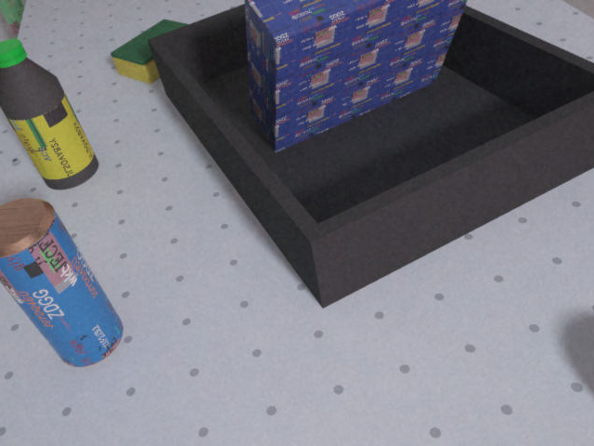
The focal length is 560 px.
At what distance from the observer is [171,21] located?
0.784 metres

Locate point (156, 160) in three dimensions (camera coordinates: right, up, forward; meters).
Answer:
(-0.154, 0.068, 0.610)

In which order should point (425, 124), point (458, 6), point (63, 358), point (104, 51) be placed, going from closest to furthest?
point (63, 358) → point (458, 6) → point (425, 124) → point (104, 51)

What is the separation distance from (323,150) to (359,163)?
0.043 metres

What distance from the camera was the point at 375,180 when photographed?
53.0 centimetres

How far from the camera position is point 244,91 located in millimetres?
679

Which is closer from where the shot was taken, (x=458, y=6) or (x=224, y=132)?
(x=224, y=132)

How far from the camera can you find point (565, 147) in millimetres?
464

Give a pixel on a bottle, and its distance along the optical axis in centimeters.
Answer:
(43, 118), 53.8 centimeters

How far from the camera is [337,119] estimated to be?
59.1cm

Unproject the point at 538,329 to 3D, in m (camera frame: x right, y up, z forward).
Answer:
(0.168, -0.074, 0.399)

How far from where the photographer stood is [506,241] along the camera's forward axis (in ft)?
1.507

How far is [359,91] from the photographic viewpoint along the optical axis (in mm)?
568

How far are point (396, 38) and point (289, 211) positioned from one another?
221mm

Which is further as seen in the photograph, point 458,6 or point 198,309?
point 458,6

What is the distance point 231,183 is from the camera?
56.0 cm

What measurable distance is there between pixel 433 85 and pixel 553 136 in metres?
0.205

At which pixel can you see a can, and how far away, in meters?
[49,280], 0.361 meters

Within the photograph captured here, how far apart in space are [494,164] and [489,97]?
0.195 m
